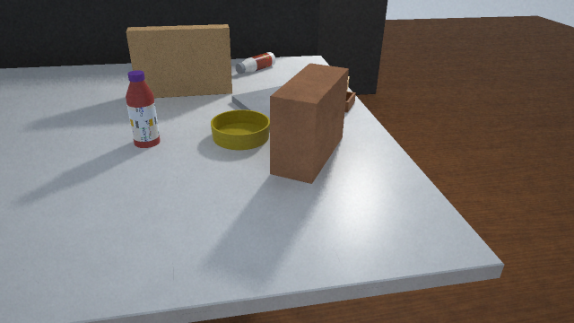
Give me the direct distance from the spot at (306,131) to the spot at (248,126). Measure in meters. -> 0.266
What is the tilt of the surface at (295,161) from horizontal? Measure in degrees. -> 90
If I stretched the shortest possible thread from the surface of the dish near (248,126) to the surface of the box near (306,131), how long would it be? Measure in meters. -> 0.058
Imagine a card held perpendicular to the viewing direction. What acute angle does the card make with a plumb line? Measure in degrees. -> 30
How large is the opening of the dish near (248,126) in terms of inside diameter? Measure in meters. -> 0.118
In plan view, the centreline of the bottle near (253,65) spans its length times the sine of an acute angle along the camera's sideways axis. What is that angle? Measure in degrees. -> 41
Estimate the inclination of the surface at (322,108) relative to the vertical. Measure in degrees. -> 0
